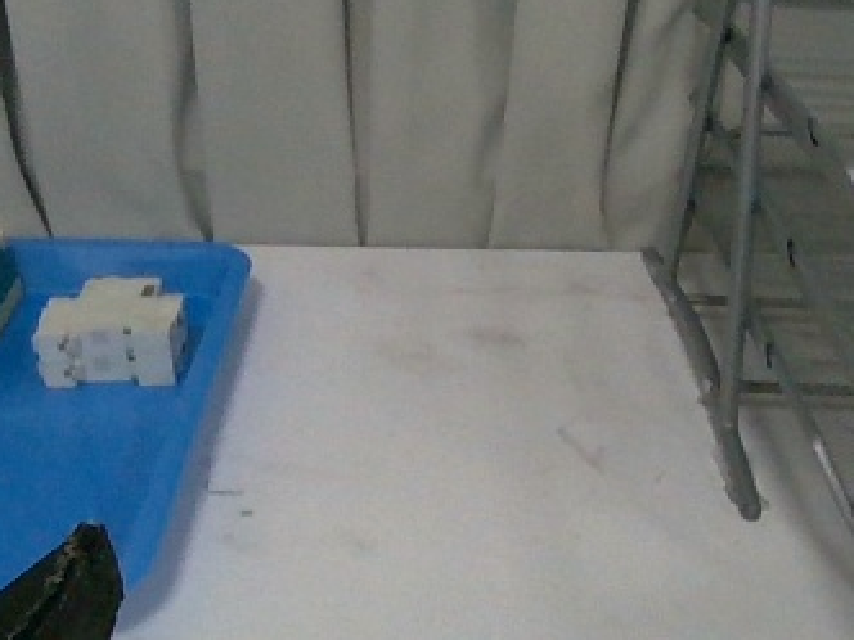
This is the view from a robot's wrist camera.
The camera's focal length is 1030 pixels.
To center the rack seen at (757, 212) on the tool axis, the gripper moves 160 mm to the right and 136 mm down.
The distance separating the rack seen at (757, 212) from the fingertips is 447 mm.
